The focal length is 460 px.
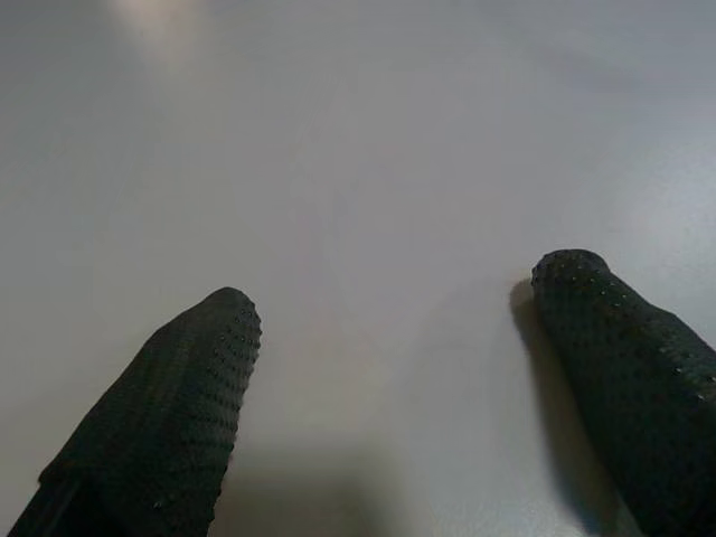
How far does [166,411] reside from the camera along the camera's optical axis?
2.43 inches

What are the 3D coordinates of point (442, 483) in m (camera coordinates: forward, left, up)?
(0.080, -0.014, -0.038)

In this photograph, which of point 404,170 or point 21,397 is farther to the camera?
point 404,170

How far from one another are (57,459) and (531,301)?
0.090 m

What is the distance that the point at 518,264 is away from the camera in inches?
4.19

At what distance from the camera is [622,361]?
0.070 m

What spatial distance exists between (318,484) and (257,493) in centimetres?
1.1

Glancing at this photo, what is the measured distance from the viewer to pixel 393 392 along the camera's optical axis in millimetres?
91

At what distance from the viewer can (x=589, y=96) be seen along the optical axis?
140 millimetres

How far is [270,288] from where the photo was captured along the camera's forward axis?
0.355 ft

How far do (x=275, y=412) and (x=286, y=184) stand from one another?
0.067 metres

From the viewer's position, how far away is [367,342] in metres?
0.098

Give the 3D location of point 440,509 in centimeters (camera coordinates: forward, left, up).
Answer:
(7.7, -1.4, -4.2)

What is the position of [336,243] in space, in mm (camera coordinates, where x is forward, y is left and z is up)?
(114, 6, 6)

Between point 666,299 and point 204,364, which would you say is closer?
point 204,364

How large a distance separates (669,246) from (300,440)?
9.3 cm

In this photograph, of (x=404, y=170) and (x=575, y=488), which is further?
(x=404, y=170)

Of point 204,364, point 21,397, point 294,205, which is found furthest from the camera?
point 294,205

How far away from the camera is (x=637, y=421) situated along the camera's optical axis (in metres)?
0.066

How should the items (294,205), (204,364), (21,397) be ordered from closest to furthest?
(204,364), (21,397), (294,205)

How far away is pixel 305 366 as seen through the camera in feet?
0.315

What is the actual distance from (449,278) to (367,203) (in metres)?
0.032
